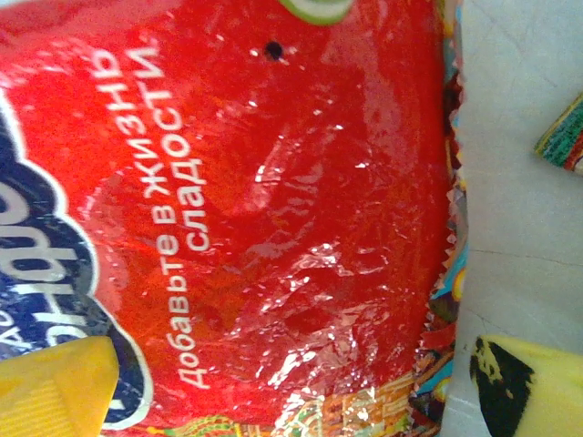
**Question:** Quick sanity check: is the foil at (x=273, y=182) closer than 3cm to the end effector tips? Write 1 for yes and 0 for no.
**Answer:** 0

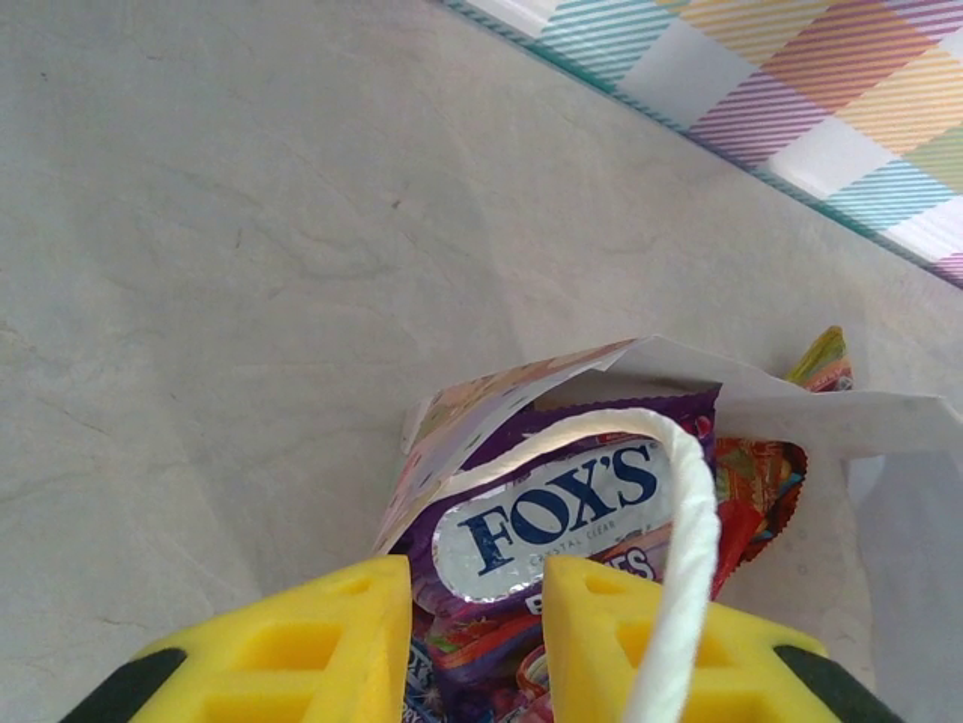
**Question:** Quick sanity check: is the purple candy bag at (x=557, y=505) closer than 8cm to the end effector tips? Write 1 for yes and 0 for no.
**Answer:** 0

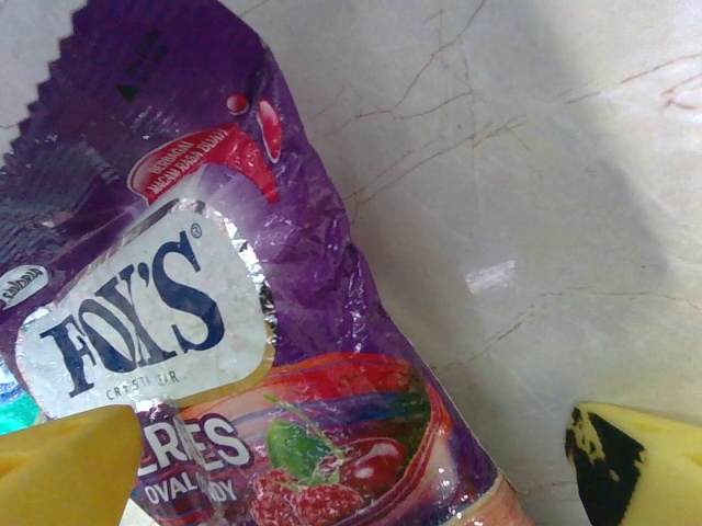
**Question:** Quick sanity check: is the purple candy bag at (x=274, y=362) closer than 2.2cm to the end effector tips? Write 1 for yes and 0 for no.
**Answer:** 0

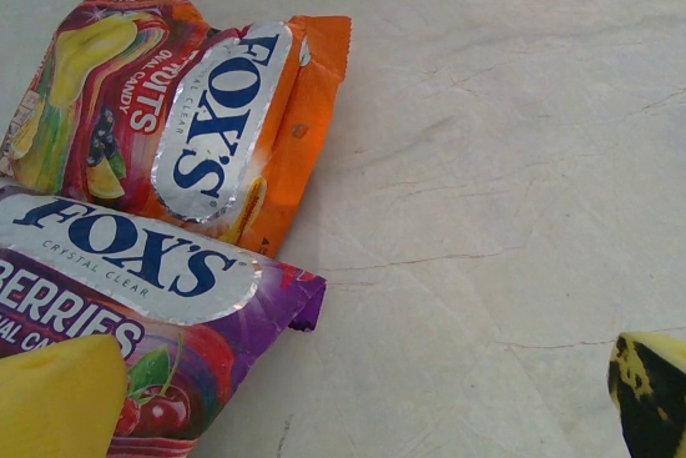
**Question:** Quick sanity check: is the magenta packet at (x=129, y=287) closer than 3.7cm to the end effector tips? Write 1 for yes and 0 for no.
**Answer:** 0

